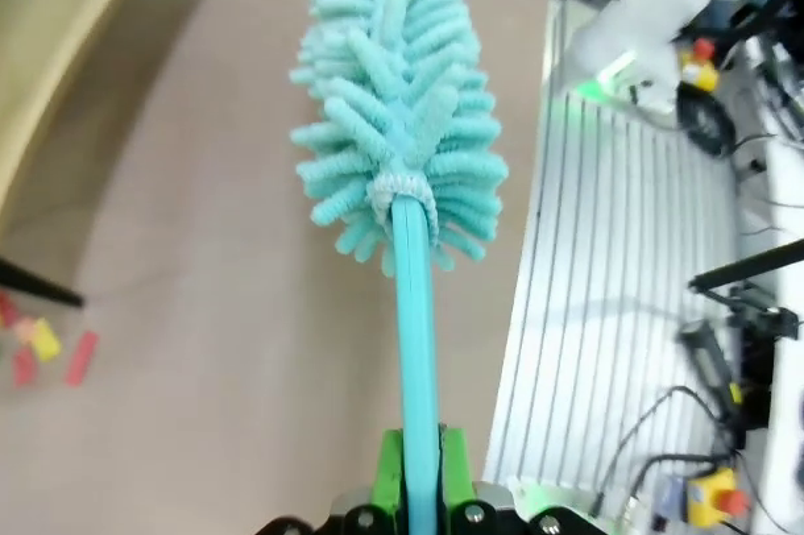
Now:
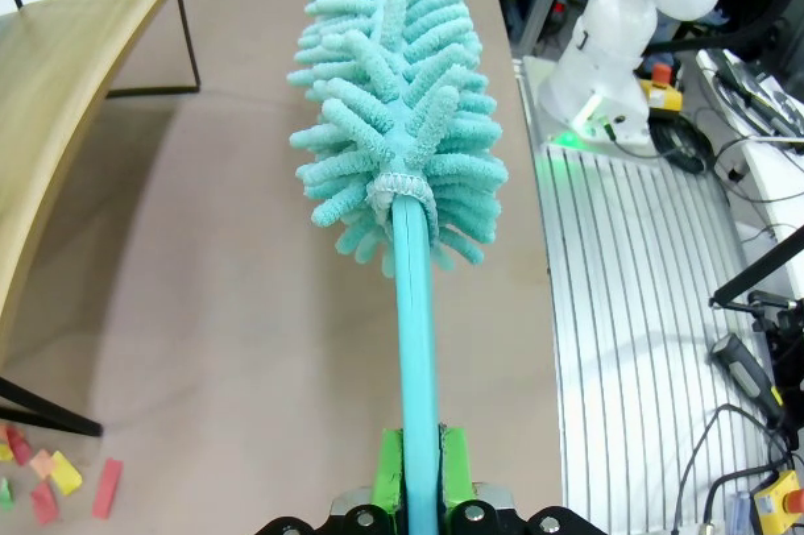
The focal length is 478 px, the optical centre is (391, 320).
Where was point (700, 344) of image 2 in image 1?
[672, 321]
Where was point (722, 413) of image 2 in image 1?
[677, 393]
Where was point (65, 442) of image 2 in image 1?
[49, 310]
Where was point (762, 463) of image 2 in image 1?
[704, 452]
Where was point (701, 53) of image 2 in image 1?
[752, 40]
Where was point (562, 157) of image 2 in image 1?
[580, 106]
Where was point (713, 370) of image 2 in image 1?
[678, 350]
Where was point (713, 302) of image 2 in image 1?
[692, 286]
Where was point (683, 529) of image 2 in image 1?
[611, 494]
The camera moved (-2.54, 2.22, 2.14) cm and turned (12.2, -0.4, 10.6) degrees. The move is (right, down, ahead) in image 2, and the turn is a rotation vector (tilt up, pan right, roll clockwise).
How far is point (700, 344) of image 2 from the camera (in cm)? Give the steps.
Same point in image 1: (672, 321)
Lens distortion: too large to triangulate
Estimated depth ~ 61.3 cm
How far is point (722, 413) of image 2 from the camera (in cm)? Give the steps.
Same point in image 1: (677, 393)
Lens distortion: too large to triangulate
Estimated depth ~ 56.8 cm
